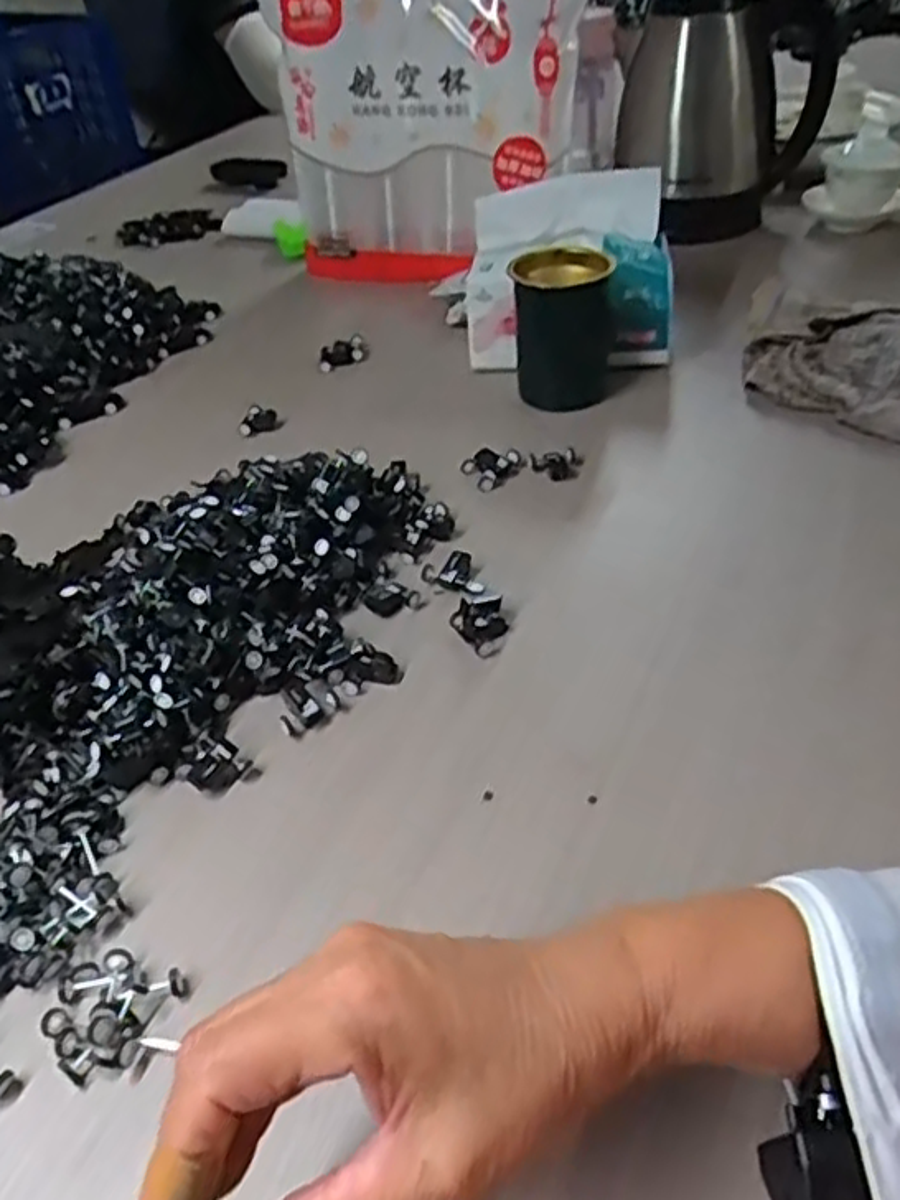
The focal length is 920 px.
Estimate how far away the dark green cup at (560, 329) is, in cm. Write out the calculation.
Opposite edges: (560, 245), (560, 412)
True size ≈ 12.6 cm
Size in the image = 412 − 245 = 167 px
Distance from the camera = focal length × true size / size in the image = 920 × 12.6 / 167 = 69.4 cm
